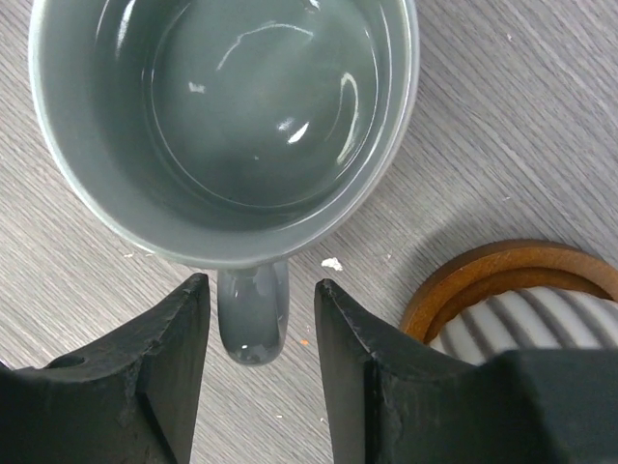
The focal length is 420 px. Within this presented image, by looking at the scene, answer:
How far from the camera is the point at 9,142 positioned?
0.196 m

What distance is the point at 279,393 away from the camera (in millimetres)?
229

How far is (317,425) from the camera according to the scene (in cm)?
23.4

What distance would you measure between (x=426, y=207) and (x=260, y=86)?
0.299 ft

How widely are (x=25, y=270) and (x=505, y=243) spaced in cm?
24.5

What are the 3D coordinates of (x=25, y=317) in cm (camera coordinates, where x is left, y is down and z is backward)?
(16.3, 4.9, -22.4)

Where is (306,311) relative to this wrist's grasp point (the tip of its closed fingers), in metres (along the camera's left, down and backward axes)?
(-0.016, 0.021, -0.066)

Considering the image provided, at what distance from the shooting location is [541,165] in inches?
7.40

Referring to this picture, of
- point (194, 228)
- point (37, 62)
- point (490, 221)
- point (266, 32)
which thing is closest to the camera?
point (37, 62)

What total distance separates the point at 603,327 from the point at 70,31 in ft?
0.590

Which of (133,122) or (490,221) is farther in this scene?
(490,221)

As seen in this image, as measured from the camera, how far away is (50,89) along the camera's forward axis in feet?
0.302

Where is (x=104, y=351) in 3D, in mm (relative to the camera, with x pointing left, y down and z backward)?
(41, 24, -79)

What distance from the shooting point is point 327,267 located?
20.6cm

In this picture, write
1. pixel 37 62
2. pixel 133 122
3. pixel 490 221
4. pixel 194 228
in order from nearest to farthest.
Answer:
pixel 37 62 → pixel 194 228 → pixel 133 122 → pixel 490 221

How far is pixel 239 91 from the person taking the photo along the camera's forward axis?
0.165m

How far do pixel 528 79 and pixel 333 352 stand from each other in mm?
144

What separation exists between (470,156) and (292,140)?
0.079m

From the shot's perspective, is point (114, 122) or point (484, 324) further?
point (484, 324)

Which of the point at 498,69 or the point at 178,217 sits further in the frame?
the point at 498,69

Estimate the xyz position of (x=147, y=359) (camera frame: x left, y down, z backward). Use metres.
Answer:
(0.030, 0.024, -0.075)

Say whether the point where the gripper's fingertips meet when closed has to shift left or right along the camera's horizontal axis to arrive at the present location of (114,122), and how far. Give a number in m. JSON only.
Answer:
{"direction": "left", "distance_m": 0.041}

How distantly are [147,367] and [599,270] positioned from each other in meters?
0.191

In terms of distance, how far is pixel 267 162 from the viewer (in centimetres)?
17.1

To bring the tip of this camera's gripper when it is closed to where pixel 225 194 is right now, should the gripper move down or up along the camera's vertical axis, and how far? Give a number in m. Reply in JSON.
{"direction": "up", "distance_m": 0.035}

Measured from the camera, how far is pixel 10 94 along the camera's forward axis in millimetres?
189

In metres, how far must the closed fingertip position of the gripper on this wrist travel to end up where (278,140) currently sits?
0.061
